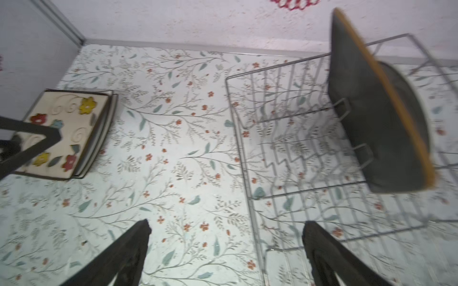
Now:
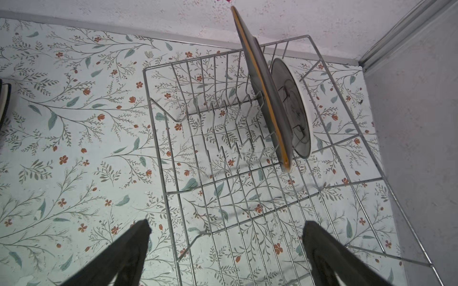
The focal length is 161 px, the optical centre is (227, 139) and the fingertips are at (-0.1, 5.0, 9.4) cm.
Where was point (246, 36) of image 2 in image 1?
[357, 35]
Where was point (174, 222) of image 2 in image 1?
[241, 230]
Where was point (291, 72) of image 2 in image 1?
[401, 74]
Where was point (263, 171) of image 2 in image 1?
[341, 189]
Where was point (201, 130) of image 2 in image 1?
[268, 138]
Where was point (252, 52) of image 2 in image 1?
[367, 51]
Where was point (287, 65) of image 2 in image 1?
[392, 66]
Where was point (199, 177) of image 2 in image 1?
[267, 187]
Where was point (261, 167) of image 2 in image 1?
[339, 184]
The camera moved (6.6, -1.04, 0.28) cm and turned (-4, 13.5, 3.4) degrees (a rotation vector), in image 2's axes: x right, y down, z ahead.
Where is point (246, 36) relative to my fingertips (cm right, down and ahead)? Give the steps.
Match in image 1: (357, 35)
Lens distortion: small
With the camera's turn undone = (357, 35) rotated by (4, -13.5, -3.4) degrees = (302, 29)
Shift in x = 302 - 246 = 56 px
Pixels from centre = 302 - 227 = 75 px
Depth = (focal length * move right - pixels from centre * move ahead) / shift = (161 * 6.6 - 75 * 0.28) / 56 = (1062.6 - 21) / 56 = 1041.6 / 56 = 18.6 cm
Right of the camera ≈ 2.2 cm
Down from the camera ≈ -11.2 cm
Offset = (right, down, depth) - fingertips = (2.2, -11.2, 18.6) - (-0.1, 5.0, 9.4) = (2.3, -16.2, 9.2) cm
If I closed now, would that point be between the fingertips? no
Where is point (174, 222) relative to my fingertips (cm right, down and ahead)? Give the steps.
Match in image 1: (241, 230)
Lens distortion: small
With the camera's turn undone = (241, 230) rotated by (4, -13.5, -3.4) degrees = (208, 216)
Shift in x = 208 - 174 = 34 px
Pixels from centre = 208 - 227 = -19 px
Depth = (focal length * move right - pixels from centre * move ahead) / shift = (161 * 6.6 - (-19) * 0.28) / 34 = (1062.6 - (-5.32)) / 34 = 1067.92 / 34 = 31.4 cm
Right of the camera ≈ -10.5 cm
Down from the camera ≈ 15.4 cm
Offset = (right, down, depth) - fingertips = (-10.5, 15.4, 31.4) - (-0.1, 5.0, 9.4) = (-10.4, 10.4, 22.0) cm
If I closed now, would that point be between the fingertips? no
